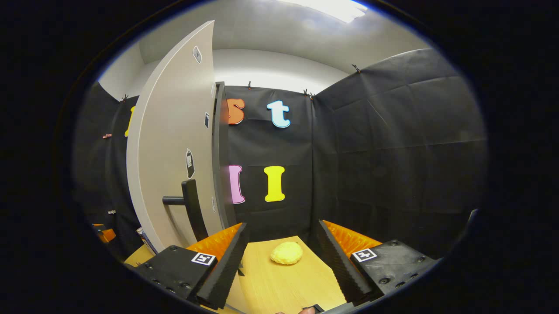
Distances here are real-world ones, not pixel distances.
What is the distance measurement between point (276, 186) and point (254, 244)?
1.540 ft

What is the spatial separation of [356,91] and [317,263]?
41.44 inches

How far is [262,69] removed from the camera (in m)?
1.080

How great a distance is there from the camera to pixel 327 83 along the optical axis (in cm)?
128.0

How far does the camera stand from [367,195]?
58.3cm

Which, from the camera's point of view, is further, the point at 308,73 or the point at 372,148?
the point at 308,73

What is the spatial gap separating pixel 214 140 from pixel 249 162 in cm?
53.4

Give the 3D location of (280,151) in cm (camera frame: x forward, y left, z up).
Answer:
(96.1, -0.2, 7.3)

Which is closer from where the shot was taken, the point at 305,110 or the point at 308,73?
the point at 305,110

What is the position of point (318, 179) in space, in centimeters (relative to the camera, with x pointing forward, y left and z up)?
(96.4, -27.2, -15.7)

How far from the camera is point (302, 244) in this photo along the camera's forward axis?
69.9 centimetres

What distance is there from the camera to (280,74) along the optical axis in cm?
110.6

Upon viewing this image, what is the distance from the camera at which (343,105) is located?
0.723m

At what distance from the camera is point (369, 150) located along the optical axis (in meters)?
0.585

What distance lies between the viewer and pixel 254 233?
0.893 metres

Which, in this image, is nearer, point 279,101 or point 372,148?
point 372,148

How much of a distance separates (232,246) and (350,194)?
752 mm
